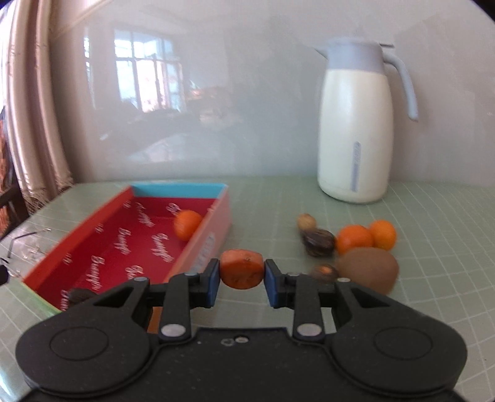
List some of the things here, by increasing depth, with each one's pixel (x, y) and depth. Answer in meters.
- orange fruit: [239, 269], 0.116 m
- dark brown mushroom: [76, 296], 0.165 m
- brown kiwi: [376, 269], 0.168 m
- orange fruit: [350, 237], 0.218 m
- orange fruit: [384, 233], 0.220 m
- dark brown mushroom: [317, 242], 0.235 m
- orange fruit: [186, 222], 0.275 m
- white thermos jug: [356, 138], 0.293 m
- red box: [132, 235], 0.311 m

